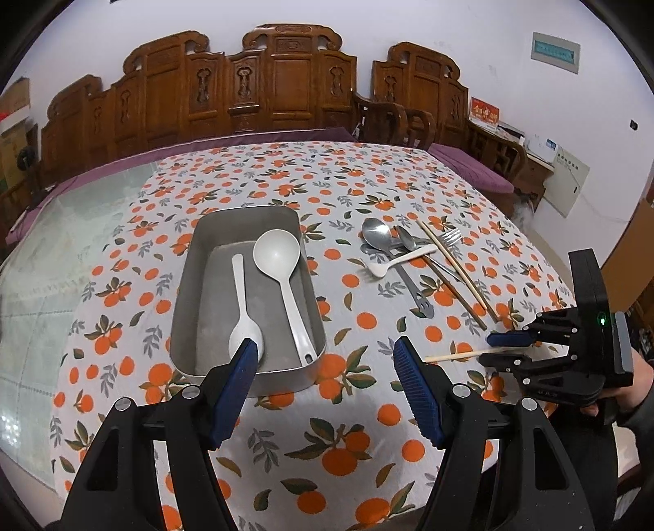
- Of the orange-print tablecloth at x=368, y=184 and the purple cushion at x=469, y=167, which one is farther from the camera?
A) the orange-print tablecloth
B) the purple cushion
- B) the purple cushion
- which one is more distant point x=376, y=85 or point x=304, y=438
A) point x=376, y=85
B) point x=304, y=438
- A) point x=376, y=85
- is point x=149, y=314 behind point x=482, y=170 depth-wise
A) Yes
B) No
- B) No
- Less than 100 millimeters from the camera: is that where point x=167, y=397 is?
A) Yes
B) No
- B) No
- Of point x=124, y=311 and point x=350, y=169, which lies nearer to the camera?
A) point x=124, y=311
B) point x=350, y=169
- A) point x=124, y=311
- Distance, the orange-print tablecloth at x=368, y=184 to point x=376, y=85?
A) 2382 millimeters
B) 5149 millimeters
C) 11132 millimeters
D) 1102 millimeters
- D) 1102 millimeters
